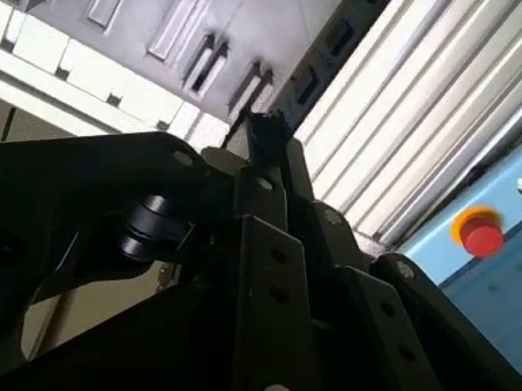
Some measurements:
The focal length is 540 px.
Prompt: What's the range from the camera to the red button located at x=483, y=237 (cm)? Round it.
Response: 38 cm.

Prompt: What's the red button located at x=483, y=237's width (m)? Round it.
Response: 0.03 m.

